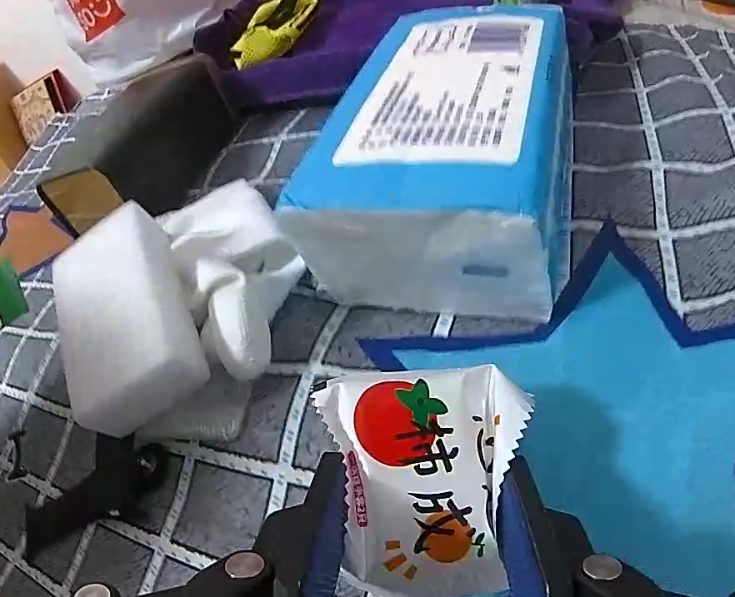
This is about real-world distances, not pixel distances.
From the spot at [317, 550], how far is the spot at [542, 206]? -> 11.1 centimetres
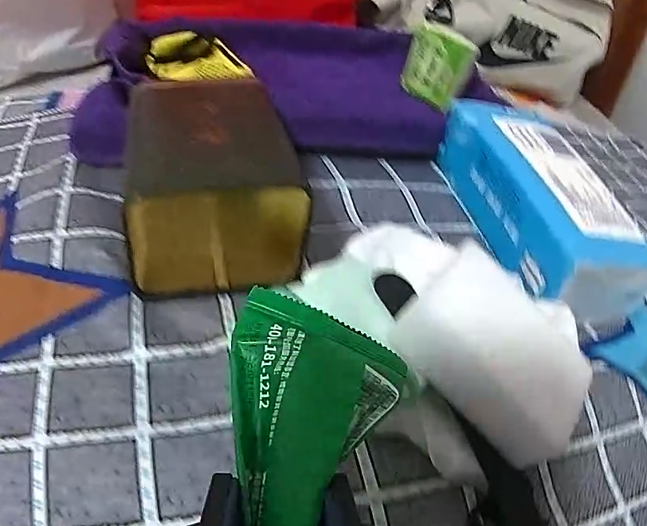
From the spot at [515, 414], how far is the spot at [557, 476]? -> 6.3 centimetres
